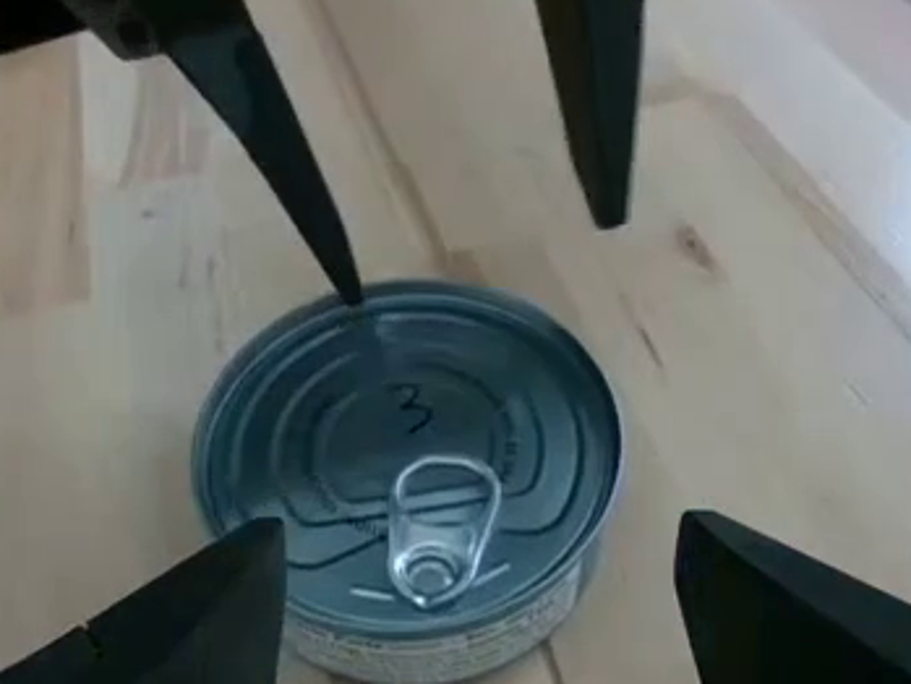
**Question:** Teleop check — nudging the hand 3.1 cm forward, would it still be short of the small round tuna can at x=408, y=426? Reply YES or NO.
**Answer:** YES.

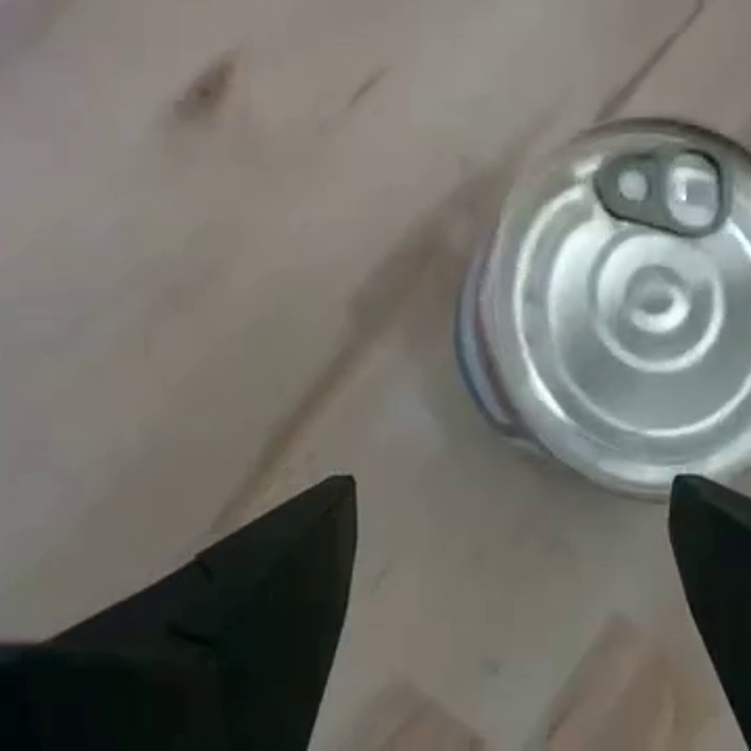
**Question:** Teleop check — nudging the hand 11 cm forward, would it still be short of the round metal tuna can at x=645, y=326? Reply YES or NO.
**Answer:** NO.

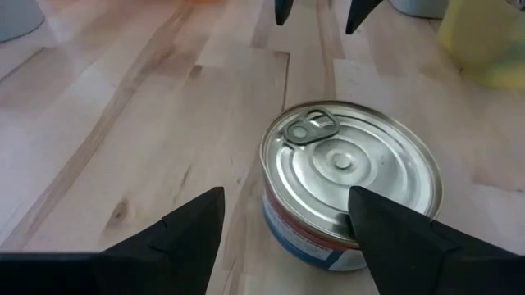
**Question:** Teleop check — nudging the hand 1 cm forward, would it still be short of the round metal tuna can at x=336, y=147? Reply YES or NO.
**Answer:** YES.

